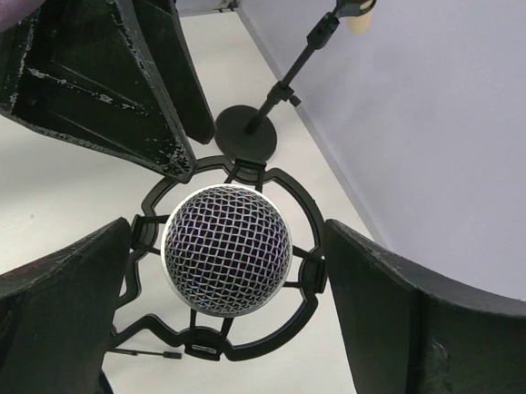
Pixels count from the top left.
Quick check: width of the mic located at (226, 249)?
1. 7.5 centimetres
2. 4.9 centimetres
2
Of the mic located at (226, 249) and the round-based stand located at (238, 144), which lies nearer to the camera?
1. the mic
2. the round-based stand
1
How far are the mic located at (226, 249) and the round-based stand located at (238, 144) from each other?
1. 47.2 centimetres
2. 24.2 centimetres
1
